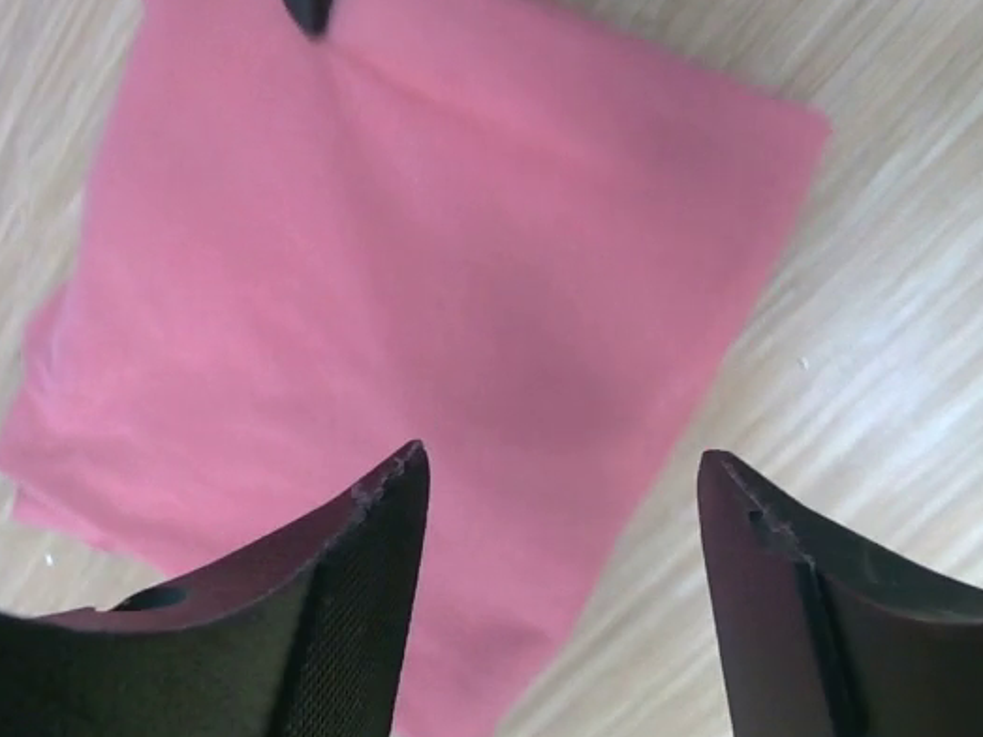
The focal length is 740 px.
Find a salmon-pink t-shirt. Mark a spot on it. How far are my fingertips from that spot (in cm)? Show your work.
Where the fingertips would meet: at (569, 465), depth ≈ 14.9 cm
Salmon-pink t-shirt: at (416, 258), depth ≈ 24.6 cm
Ahead = object depth − fingertip depth = 24.6 − 14.9 = 9.7 cm
Right of the fingertips ≈ -5.3 cm
Down from the fingertips ≈ -5.7 cm
Distance = √(ahead² + right² + down²) = √(9.7² + (-5.3)² + (-5.7)²) = 12.4 cm
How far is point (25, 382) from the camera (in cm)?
29.5
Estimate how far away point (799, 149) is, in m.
0.221
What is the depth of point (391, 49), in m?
0.229
